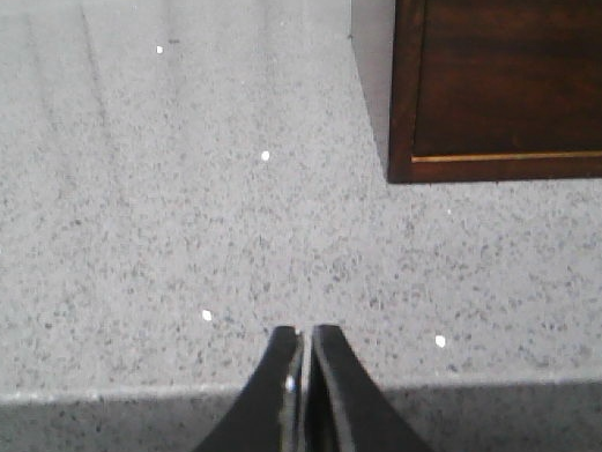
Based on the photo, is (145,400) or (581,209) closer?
(145,400)

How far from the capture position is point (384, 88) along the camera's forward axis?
0.940 feet

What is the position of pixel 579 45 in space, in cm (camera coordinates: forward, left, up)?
(24.7, -12.2, 7.9)

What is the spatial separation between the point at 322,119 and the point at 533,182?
13.8cm

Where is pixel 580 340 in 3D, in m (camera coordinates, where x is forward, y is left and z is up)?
(0.196, -0.095, -0.039)

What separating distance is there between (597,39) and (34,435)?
270mm

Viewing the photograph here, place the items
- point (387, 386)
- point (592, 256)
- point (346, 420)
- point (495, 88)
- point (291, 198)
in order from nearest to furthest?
point (346, 420)
point (387, 386)
point (592, 256)
point (495, 88)
point (291, 198)

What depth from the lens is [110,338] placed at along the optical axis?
20.9cm

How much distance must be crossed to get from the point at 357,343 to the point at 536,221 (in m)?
0.110

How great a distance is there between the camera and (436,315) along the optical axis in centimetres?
20.9

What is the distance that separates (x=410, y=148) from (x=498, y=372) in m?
0.123

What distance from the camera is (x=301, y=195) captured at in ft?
0.930

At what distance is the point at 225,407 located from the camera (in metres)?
0.190

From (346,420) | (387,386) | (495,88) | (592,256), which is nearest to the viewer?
(346,420)

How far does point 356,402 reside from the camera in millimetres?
84

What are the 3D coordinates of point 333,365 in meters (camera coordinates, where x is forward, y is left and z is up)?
(0.094, -0.005, -0.023)

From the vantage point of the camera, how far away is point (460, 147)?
276 mm

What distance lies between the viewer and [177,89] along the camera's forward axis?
0.423 meters

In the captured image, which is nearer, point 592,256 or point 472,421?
point 472,421

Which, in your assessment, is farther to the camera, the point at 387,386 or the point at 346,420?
the point at 387,386

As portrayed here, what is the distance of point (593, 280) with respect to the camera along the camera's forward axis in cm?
22.0

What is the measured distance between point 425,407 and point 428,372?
12mm

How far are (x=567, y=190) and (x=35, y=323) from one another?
241 mm
